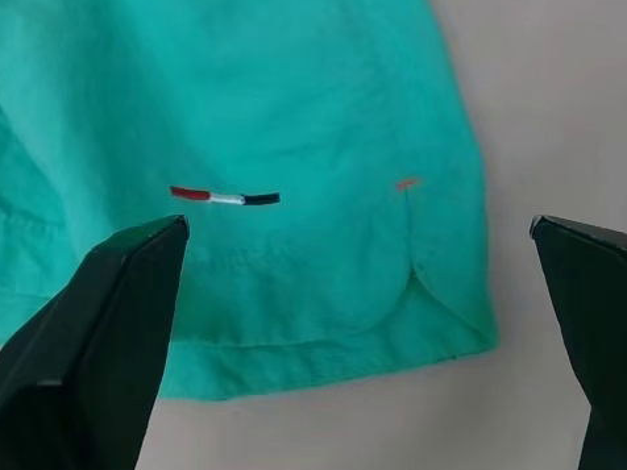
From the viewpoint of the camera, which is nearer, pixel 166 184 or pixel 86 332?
pixel 86 332

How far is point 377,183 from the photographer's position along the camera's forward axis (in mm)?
162

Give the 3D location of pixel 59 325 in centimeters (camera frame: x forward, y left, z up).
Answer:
(6.5, 3.2, -1.1)

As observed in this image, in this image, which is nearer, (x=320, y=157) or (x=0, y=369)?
(x=0, y=369)

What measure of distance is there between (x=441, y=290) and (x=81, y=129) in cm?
11.9

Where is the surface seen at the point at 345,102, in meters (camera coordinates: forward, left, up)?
(0.171, -0.011, 0.045)

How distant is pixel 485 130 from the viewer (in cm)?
16.9

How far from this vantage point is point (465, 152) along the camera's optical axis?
160 millimetres

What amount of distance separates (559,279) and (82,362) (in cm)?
8.0

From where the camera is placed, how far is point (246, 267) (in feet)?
0.512

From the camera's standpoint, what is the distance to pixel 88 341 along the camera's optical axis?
6.3 centimetres

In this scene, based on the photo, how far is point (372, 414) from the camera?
0.497 feet

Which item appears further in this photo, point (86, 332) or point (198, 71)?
point (198, 71)

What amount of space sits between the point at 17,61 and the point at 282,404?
0.136 m

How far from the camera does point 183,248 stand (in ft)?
0.340

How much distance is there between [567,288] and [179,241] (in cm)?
7.1

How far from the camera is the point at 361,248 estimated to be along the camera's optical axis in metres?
0.157

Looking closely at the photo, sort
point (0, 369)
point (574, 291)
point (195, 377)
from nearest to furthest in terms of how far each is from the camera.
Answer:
1. point (0, 369)
2. point (574, 291)
3. point (195, 377)

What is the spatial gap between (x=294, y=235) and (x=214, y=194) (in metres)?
0.030

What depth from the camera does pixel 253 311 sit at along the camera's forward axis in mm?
152

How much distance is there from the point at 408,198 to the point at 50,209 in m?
0.117

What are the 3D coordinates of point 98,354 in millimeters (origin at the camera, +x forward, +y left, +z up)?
(64, 27, -15)

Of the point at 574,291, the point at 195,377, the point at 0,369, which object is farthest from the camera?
the point at 195,377
